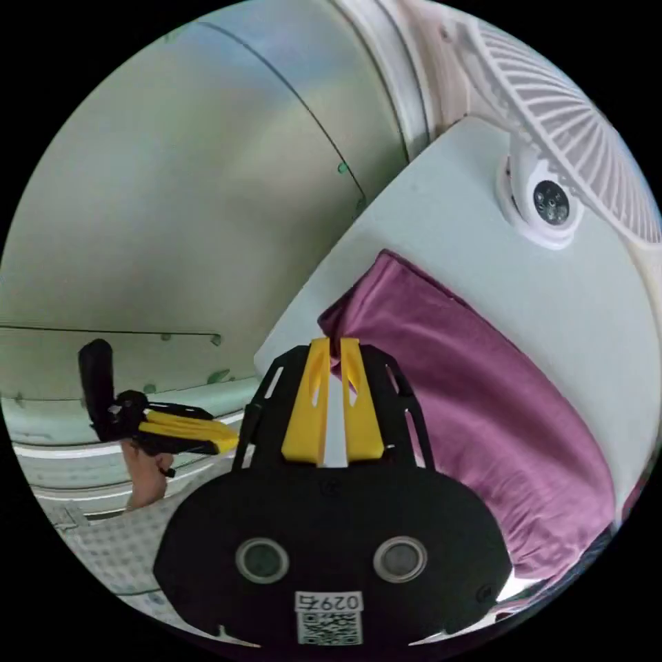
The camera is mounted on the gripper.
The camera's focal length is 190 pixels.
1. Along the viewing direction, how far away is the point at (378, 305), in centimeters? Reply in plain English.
The distance between the lens and the point at (378, 305) is 36.9 cm.
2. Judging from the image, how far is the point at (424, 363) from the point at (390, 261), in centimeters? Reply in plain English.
The distance of the point at (424, 363) from the point at (390, 261) is about 20.8 cm.
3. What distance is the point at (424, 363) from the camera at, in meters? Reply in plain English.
From the lens, the point at (424, 363) is about 0.334 m away.
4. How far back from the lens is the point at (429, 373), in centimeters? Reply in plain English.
The depth of the point at (429, 373) is 32.6 cm.
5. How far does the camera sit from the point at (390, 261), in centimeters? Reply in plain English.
Seen from the camera, the point at (390, 261) lies at a depth of 35.7 cm.
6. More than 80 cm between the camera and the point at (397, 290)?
no
